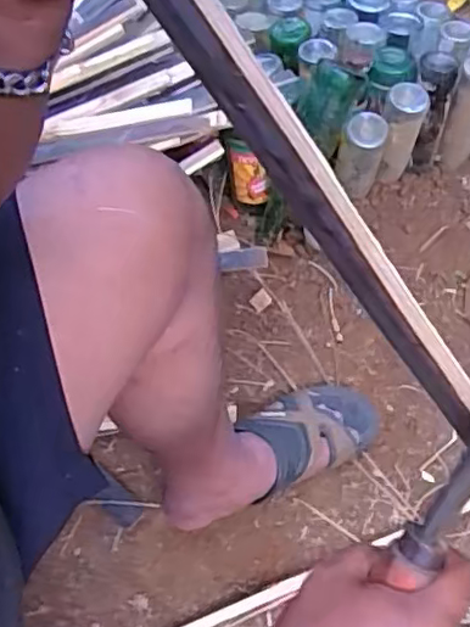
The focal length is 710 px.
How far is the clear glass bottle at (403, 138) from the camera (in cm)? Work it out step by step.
Edge pixels: (413, 82), (386, 183)
Actual size ~ 15.5 cm
Size in the image = sqrt((413 - 386)**2 + (183 - 82)**2) = 105 px
Depth = focal length * actual size / size in the image = 710 * 15.5 / 105 = 104.8 cm
